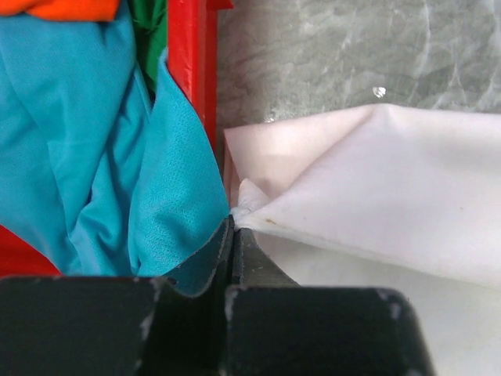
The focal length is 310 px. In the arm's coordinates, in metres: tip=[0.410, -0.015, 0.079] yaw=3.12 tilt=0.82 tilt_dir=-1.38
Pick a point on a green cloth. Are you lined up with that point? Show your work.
Green cloth: pixel (149, 13)
Going straight down, the gripper lands at: (254, 213)
Error right in the image ≈ -0.071 m
Error up in the image ≈ 0.126 m
Image right, in the arm's axes = (cos(yaw), sin(yaw)) = (cos(3.12), sin(3.12)) = (-1.000, 0.022)
Image up, in the arm's axes = (-sin(yaw), cos(yaw)) = (-0.022, -1.000)
Move = error right × image right + error up × image up = -0.071 × (-1.000, 0.022) + 0.126 × (-0.022, -1.000) = (0.068, -0.128) m
New position = tip + move = (0.410, -0.015) + (0.068, -0.128) = (0.478, -0.143) m
Length of the move = √(0.068² + (-0.128)²) = 0.145 m
Lined up (within 0.02 m)? 0.145 ≥ 0.02, so no
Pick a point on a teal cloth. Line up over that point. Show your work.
Teal cloth: pixel (112, 189)
Going straight down, the gripper lands at: (254, 213)
Error right in the image ≈ -0.095 m
Error up in the image ≈ 0.013 m
Image right, in the arm's axes = (cos(yaw), sin(yaw)) = (cos(3.12), sin(3.12)) = (-1.000, 0.022)
Image up, in the arm's axes = (-sin(yaw), cos(yaw)) = (-0.022, -1.000)
Move = error right × image right + error up × image up = -0.095 × (-1.000, 0.022) + 0.013 × (-0.022, -1.000) = (0.095, -0.015) m
New position = tip + move = (0.410, -0.015) + (0.095, -0.015) = (0.505, -0.030) m
Length of the move = √(0.095² + (-0.015)²) = 0.096 m
Lined up before moving (within 0.02 m)? 0.096 ≥ 0.02, so no
